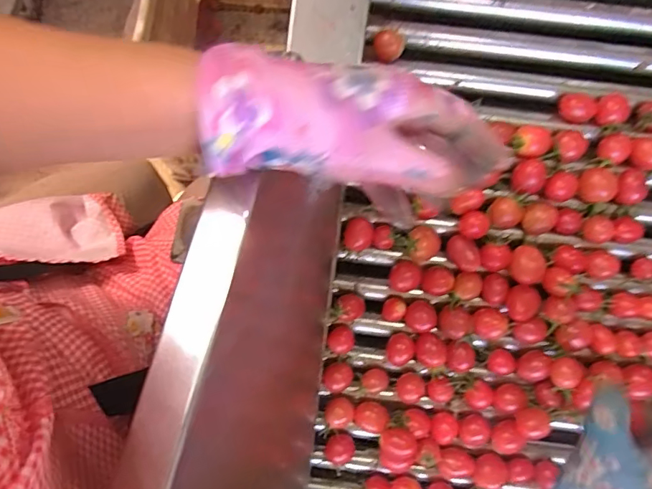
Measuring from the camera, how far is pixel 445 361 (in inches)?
16.15

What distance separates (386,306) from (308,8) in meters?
0.25

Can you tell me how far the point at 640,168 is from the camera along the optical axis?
396 mm

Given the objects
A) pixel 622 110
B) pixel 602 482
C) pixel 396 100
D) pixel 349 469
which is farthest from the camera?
pixel 349 469

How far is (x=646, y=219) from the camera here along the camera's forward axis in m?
0.41

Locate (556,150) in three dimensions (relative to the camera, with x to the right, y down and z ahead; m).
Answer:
(0.189, -0.077, 0.391)

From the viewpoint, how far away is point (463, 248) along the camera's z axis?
0.41 metres

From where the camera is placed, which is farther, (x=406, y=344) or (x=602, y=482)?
(x=406, y=344)

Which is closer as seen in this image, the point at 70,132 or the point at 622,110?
the point at 70,132

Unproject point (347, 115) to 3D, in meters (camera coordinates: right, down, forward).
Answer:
(0.010, -0.060, 0.222)

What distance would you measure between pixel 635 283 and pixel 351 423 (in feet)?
0.91

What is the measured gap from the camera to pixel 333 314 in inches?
15.88

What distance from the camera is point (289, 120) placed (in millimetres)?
217

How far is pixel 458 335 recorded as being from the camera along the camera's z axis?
0.41 metres

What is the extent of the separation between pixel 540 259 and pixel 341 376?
0.20 metres

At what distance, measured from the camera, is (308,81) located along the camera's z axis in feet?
0.73

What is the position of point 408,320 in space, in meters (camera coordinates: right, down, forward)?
(0.071, 0.065, 0.409)

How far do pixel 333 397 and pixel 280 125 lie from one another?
0.28 meters

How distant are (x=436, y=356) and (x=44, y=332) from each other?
0.31 meters

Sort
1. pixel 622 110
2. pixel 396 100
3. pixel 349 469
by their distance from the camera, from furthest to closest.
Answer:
1. pixel 349 469
2. pixel 622 110
3. pixel 396 100

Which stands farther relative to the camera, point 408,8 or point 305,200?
point 408,8

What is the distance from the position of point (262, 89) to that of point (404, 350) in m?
0.27

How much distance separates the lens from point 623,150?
39.0 centimetres
